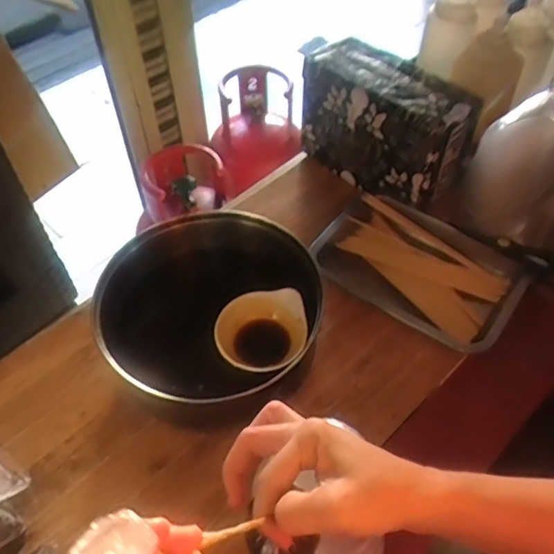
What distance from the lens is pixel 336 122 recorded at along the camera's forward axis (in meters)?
0.803

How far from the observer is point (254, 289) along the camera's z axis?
64.0cm

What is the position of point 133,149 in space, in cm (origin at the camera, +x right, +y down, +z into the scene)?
(-37.7, -33.3, 145.5)

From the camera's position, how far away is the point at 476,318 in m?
0.715

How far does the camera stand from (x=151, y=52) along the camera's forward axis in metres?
1.370

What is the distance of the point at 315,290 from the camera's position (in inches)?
24.50

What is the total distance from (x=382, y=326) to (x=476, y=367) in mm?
166

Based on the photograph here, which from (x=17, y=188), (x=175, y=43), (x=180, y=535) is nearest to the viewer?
(x=180, y=535)

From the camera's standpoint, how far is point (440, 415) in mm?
784

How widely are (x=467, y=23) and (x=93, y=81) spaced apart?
1.868m

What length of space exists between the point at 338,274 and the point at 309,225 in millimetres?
110

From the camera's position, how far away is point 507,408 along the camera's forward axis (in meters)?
0.759

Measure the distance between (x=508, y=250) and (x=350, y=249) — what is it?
20.5 cm

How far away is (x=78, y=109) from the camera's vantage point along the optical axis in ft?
7.553

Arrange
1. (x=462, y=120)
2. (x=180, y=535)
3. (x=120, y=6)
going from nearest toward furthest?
(x=180, y=535) → (x=462, y=120) → (x=120, y=6)

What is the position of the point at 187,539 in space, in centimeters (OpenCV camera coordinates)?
(-4.3, 12.5, 26.4)

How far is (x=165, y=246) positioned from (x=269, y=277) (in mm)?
123

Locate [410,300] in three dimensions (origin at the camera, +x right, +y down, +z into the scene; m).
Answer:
(0.175, 0.031, 0.723)

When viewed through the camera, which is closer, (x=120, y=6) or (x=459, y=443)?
(x=459, y=443)

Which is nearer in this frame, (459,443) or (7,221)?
(7,221)

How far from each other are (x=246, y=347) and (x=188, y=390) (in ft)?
0.272

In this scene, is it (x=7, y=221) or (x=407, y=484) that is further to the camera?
(x=7, y=221)

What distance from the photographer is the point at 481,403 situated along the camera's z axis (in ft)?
2.516
